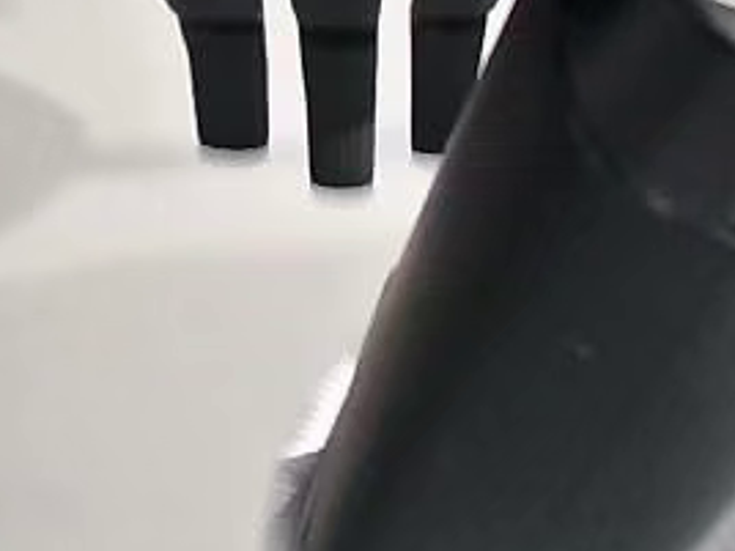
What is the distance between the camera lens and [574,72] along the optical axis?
60 mm

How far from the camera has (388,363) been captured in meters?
0.084

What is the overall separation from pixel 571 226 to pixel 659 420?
0.020 meters

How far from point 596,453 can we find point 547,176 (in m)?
0.028

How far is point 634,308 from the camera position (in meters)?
0.066

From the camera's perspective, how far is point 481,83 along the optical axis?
7.0cm

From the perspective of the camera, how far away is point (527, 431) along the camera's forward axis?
77mm

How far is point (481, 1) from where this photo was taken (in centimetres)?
12.7

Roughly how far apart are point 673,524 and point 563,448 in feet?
0.049

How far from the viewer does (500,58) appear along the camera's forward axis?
0.067 metres

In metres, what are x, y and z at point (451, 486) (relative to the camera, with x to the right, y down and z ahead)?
(0.009, 0.021, 0.085)

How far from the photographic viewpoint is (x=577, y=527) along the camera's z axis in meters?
0.083

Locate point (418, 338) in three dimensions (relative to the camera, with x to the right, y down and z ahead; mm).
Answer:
(5, 6, 80)

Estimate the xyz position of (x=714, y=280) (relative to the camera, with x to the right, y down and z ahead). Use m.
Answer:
(0.027, 0.000, 0.062)

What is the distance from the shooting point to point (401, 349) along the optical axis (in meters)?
0.082
